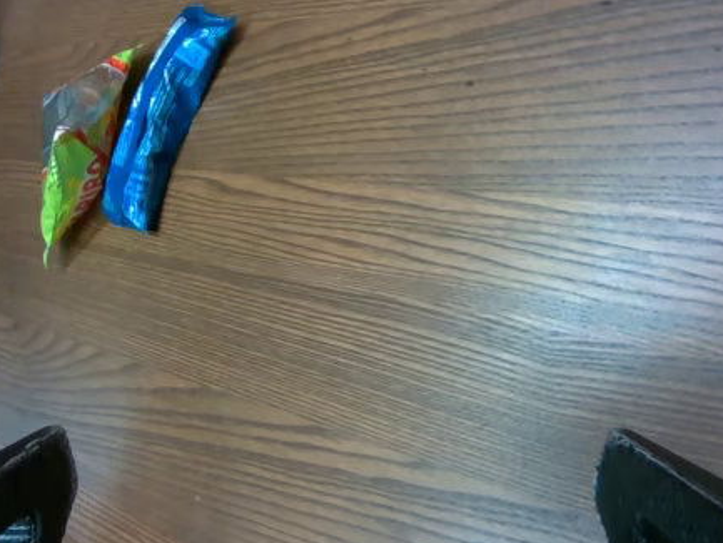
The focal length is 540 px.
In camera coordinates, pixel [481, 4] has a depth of 33.7 cm.
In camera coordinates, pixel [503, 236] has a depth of 31.9 cm.
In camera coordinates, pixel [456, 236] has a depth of 33.2 cm.
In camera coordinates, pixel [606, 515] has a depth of 9.6 cm.
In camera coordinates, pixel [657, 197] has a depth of 28.6 cm.
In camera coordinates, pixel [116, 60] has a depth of 44.1 cm.
